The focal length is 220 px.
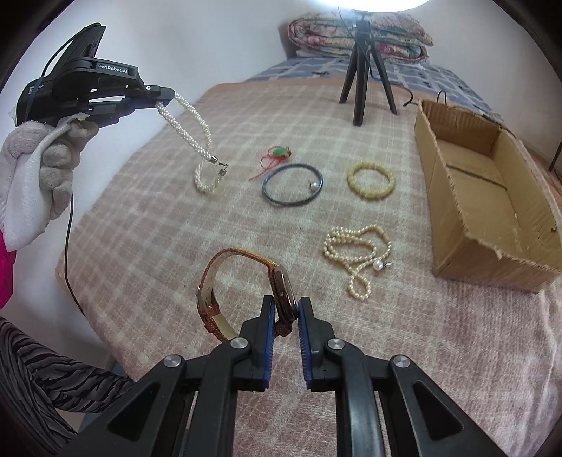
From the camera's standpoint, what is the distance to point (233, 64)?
59.6 cm

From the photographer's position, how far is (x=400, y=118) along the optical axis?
1.008 ft

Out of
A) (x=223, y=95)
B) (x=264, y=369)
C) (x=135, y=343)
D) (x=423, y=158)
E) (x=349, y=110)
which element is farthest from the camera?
(x=223, y=95)

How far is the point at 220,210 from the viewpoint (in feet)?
0.803

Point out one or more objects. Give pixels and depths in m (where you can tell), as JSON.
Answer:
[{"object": "blanket", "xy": [141, 218], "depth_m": 0.273}, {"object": "red-corded green charm", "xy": [278, 155], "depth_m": 0.280}, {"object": "white pearl rope", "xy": [182, 132]}, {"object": "yellow bead bracelet", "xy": [371, 181]}, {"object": "cream bead necklace", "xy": [355, 257]}, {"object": "tripod", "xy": [365, 70], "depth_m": 0.249}]

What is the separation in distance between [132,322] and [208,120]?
0.434 metres

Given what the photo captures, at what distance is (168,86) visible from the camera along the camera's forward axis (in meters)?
0.423

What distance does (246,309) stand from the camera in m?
0.178

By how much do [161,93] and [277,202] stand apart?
7.51 inches

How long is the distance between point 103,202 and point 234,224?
1.146 feet

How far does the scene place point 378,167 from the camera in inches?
9.26

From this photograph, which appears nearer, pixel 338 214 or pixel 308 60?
pixel 338 214

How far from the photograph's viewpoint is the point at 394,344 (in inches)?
5.43

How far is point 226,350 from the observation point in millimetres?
70

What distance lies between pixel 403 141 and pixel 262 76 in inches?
28.45

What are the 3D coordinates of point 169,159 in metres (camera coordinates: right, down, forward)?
(-0.214, -0.163, 0.347)

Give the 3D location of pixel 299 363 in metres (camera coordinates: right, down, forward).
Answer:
(0.013, 0.090, 0.147)

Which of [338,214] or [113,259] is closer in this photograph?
[338,214]
